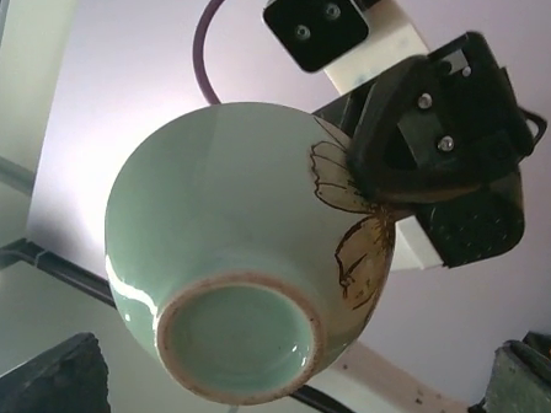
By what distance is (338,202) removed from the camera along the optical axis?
0.159m

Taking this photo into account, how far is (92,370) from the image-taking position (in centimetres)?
9.1

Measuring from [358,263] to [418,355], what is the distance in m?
0.759

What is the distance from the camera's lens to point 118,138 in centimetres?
87.4

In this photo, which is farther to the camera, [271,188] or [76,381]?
[271,188]

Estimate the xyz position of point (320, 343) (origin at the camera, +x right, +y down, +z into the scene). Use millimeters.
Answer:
(14, 42, 148)

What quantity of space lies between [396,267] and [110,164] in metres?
0.670

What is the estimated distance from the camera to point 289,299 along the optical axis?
0.142 meters

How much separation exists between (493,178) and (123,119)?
75.7 centimetres

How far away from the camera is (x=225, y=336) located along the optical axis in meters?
0.155

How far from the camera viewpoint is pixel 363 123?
0.606 ft

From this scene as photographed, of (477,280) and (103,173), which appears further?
(103,173)

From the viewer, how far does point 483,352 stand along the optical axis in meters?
0.809

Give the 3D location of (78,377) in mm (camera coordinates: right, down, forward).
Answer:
(-34, 30, 85)

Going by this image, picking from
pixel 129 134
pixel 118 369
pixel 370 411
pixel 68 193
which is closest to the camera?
pixel 370 411

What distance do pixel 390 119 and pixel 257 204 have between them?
6.9 cm

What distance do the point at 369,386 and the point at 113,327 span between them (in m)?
0.734

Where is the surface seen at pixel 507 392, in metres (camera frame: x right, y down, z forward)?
(0.042, 0.034, 0.087)

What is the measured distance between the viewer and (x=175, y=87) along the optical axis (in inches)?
32.15

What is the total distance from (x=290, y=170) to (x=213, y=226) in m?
0.031

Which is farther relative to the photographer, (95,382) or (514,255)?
(514,255)

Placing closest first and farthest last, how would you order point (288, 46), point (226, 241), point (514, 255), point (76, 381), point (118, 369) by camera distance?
1. point (76, 381)
2. point (226, 241)
3. point (288, 46)
4. point (514, 255)
5. point (118, 369)

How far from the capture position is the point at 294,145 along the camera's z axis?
16.2 cm
